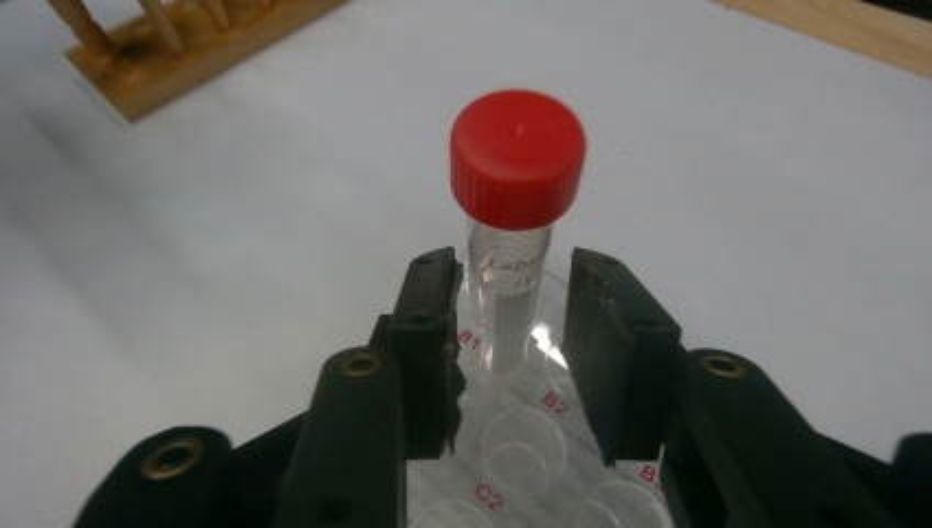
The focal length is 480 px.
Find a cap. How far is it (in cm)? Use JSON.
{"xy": [515, 137], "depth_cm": 7.1}
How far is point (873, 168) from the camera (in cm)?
22.5
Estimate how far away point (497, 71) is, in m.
0.274
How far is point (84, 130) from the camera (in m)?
0.262
